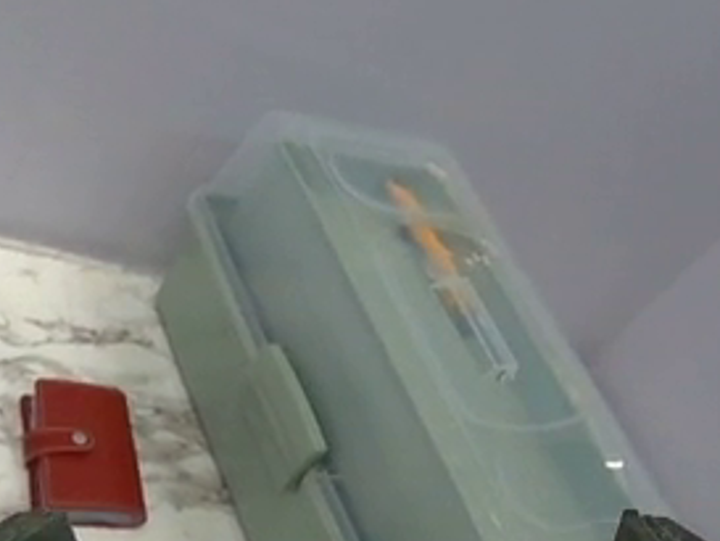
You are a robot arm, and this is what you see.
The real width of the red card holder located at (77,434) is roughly 7.4 centimetres.
